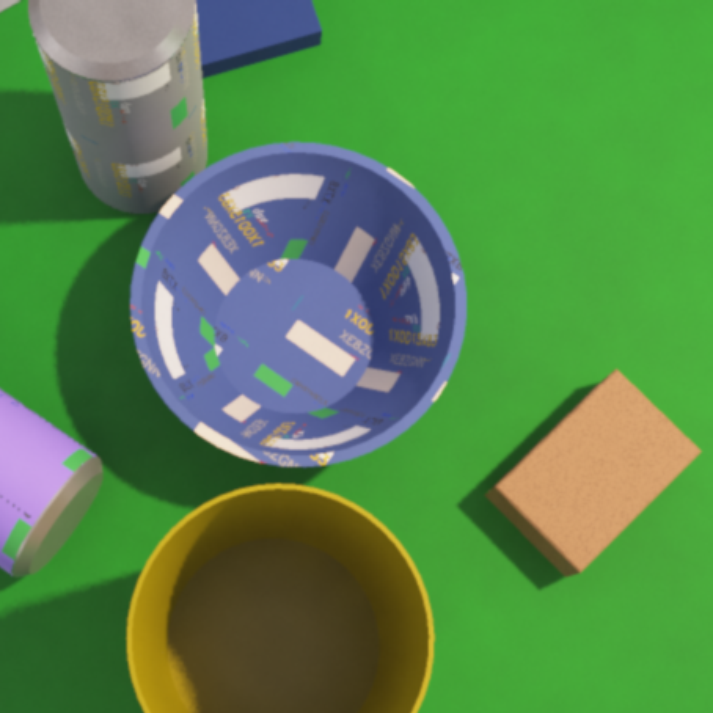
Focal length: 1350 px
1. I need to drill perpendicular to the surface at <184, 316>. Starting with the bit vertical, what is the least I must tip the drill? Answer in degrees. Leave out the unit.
62
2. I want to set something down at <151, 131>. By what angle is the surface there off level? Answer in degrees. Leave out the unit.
90
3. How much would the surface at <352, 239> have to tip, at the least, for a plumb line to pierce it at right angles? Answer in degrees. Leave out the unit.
62
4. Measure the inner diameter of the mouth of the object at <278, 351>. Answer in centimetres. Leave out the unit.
11
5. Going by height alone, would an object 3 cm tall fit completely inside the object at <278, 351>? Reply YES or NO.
YES
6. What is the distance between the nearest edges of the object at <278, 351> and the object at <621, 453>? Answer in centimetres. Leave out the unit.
4
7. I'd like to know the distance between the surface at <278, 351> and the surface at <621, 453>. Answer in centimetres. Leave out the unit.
14
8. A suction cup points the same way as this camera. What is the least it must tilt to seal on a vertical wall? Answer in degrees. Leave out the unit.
76
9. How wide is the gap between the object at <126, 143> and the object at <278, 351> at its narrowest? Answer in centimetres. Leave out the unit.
1
